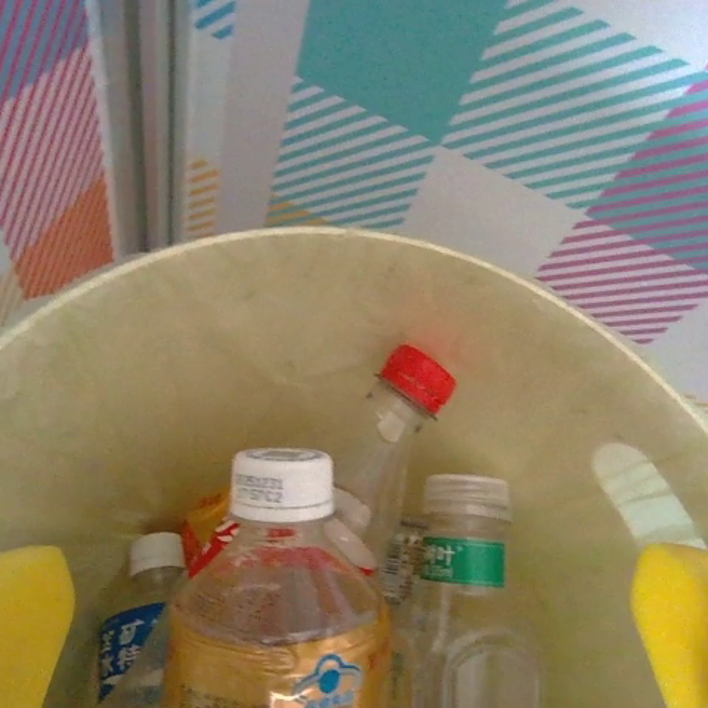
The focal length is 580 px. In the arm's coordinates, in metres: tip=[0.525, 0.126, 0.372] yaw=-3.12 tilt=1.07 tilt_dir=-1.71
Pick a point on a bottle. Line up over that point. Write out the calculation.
Bottle: pixel (475, 654)
Going straight down, the gripper lands at: (282, 635)
Offset right in the image ≈ 0.092 m
Offset up in the image ≈ 0.007 m, ignoring height (the point only appears below the landing spot because of the viewpoint)
Image right, in the arm's axes = (cos(yaw), sin(yaw)) = (cos(-3.12), sin(-3.12)) = (-1.000, -0.022)
Image up, in the arm's axes = (-sin(yaw), cos(yaw)) = (0.022, -1.000)
Move = offset right × image right + offset up × image up = 0.092 × (-1.000, -0.022) + 0.007 × (0.022, -1.000) = (-0.092, -0.009) m
Target = tip + move = (0.525, 0.126) + (-0.092, -0.009) = (0.433, 0.117) m
Distance to move = √((-0.092)² + (-0.009)²) = 0.092 m
Lined up to begin with (within 0.02 m)? 0.092 ≥ 0.02, so no
